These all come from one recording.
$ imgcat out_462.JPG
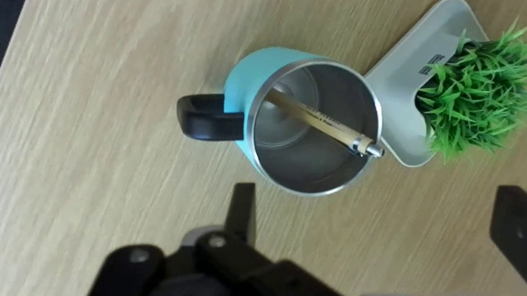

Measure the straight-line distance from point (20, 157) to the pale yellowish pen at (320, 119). 222 mm.
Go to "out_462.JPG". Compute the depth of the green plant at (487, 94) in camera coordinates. 320 mm.
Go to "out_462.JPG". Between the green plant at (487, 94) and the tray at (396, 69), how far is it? 86 mm.
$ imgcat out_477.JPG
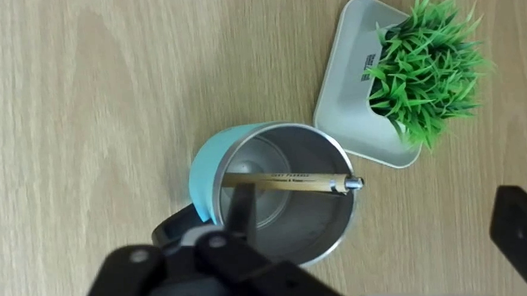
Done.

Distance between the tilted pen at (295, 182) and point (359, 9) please 186 mm.
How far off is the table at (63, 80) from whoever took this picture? 316 mm.
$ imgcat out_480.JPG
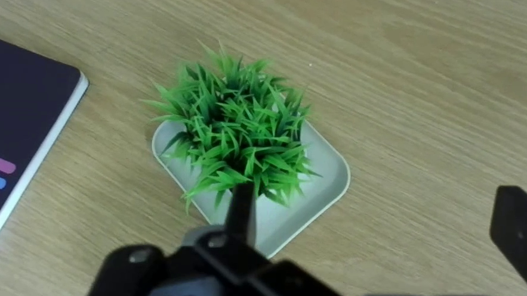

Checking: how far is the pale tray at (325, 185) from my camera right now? 334 mm.
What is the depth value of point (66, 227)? 340 mm.
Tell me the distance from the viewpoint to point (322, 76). 369 mm.
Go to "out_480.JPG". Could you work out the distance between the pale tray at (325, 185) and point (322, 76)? 97 mm.
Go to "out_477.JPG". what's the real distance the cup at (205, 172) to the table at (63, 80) 128 mm.
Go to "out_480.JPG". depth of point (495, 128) 345 mm.
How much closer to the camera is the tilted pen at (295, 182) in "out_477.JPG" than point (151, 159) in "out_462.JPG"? 80 mm.
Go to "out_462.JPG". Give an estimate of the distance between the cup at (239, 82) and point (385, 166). 191 mm.
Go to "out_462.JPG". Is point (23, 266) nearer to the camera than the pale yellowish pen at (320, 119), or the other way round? The pale yellowish pen at (320, 119).
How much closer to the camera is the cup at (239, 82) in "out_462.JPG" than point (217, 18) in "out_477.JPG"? 47 mm.
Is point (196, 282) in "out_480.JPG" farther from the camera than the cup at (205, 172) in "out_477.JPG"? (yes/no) No.
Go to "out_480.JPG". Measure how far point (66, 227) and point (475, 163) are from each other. 319 mm.
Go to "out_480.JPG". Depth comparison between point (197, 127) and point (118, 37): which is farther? Point (118, 37).
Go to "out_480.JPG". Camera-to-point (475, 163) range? 336 mm.
